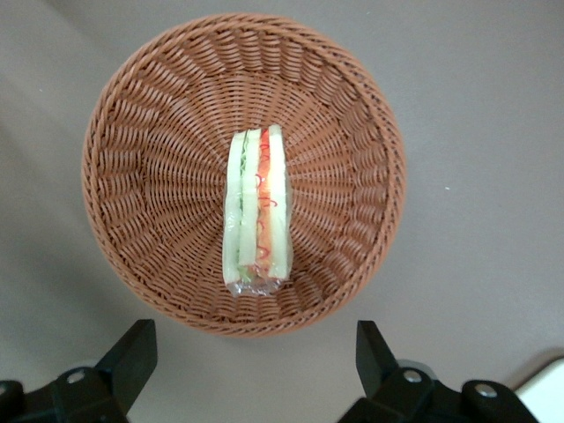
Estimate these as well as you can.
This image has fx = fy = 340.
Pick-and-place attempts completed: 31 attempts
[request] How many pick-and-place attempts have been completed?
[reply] 31 pick-and-place attempts have been completed.
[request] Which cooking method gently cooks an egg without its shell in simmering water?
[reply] Poaching
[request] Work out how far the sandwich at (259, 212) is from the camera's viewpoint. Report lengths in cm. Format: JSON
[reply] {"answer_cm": 27}
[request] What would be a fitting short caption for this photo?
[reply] Wrapped sandwich in a wicker basket
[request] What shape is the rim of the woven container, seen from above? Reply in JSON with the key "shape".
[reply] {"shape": "round"}
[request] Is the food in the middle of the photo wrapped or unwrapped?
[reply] Wrapped in clear plastic
